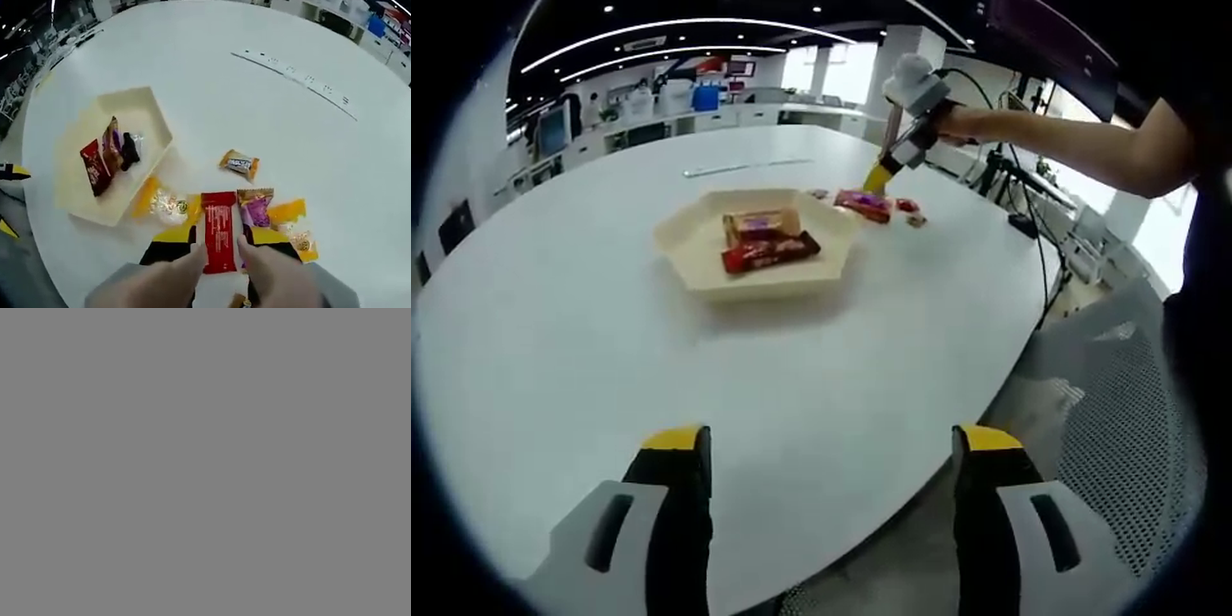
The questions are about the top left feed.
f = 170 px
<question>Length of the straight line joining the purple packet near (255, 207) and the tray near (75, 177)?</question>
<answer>~249 millimetres</answer>
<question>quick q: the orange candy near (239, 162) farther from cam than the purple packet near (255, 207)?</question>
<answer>Yes</answer>
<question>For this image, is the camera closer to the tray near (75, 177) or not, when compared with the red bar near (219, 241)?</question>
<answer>No</answer>
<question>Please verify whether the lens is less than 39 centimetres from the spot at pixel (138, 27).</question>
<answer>No</answer>
